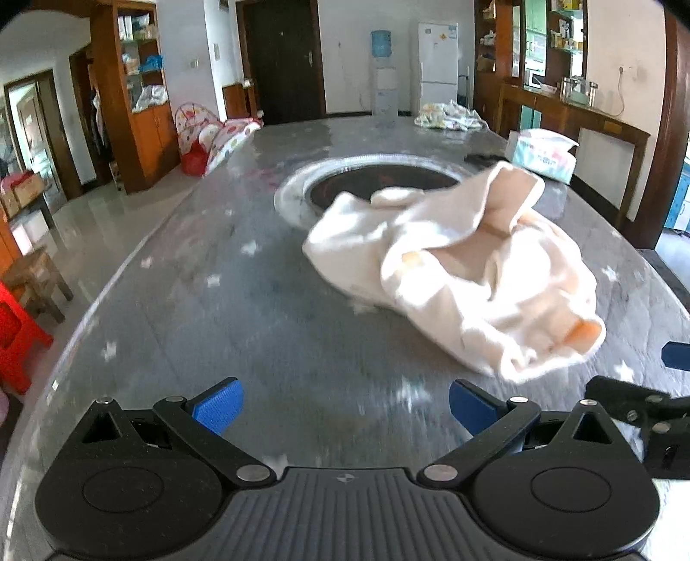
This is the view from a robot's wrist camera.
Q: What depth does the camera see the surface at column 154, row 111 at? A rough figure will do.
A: 2.43 m
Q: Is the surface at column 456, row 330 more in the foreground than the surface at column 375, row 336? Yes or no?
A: yes
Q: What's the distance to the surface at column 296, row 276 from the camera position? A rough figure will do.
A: 0.29 m
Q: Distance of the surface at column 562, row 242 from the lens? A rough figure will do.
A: 0.23 m
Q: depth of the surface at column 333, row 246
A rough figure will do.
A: 0.27 m
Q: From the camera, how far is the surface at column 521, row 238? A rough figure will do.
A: 0.23 m
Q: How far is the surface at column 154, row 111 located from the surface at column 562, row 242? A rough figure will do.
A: 3.68 m
